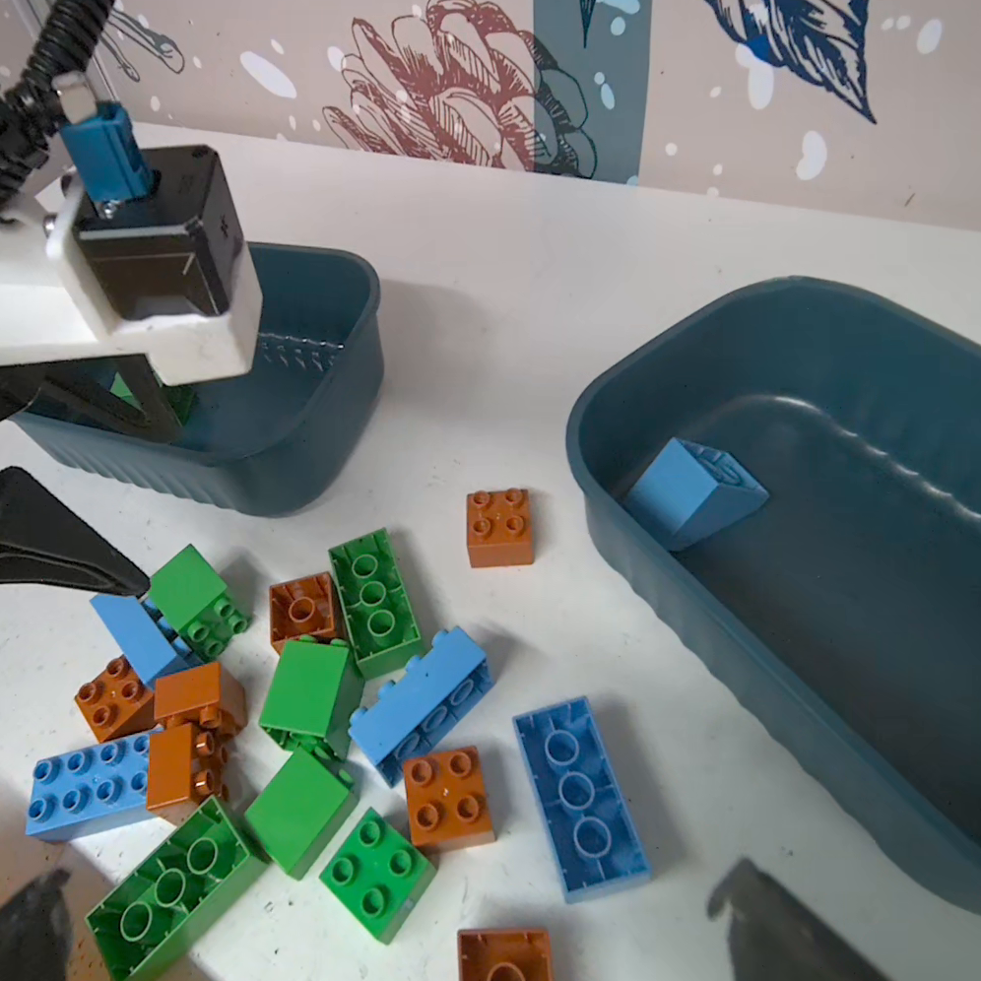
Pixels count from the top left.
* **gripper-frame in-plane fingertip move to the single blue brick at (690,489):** right 0.134 m, then down 0.034 m
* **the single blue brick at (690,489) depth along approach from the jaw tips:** 0.212 m
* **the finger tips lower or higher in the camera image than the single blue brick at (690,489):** lower
